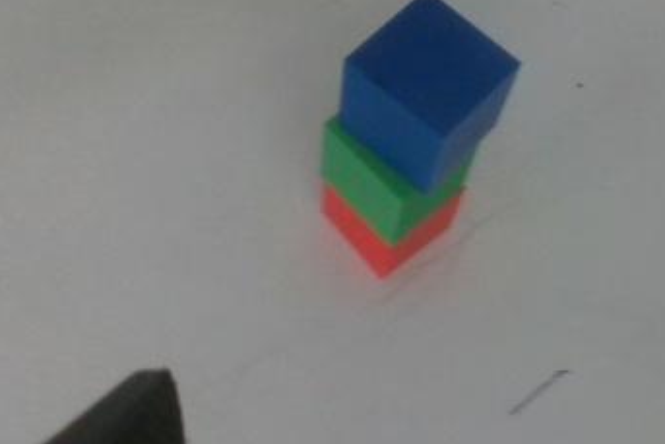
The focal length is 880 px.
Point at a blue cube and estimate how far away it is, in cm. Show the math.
Position in the image: (425, 72)
Edges: (373, 150), (474, 27)
Size in pixels = sqrt((474 - 373)^2 + (150 - 27)^2) = 159 px
Real size: about 6.6 cm
Depth = focal length * real size / size in pixels = 880 * 6.6 / 159 = 36.5 cm
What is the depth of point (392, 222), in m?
0.39
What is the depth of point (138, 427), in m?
0.10
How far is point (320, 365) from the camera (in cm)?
43.6
